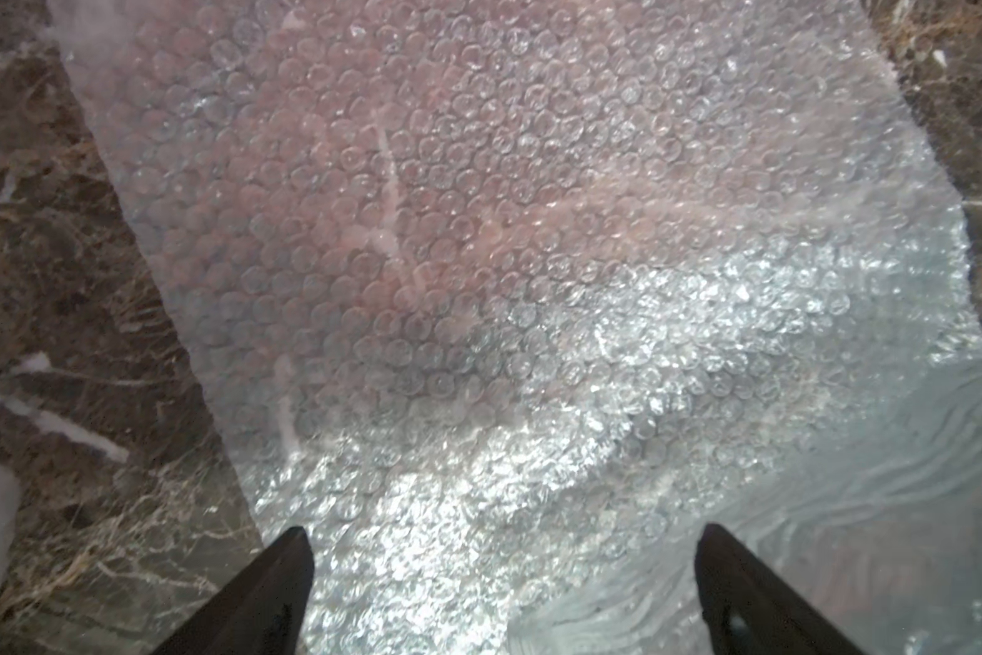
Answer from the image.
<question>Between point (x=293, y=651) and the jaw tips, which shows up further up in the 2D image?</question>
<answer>the jaw tips</answer>
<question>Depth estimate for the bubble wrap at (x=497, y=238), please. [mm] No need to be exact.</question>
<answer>162</answer>
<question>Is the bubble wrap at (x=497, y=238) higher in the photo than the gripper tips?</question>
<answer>yes</answer>
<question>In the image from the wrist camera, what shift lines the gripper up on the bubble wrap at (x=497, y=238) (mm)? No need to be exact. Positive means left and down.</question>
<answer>+2, -38</answer>
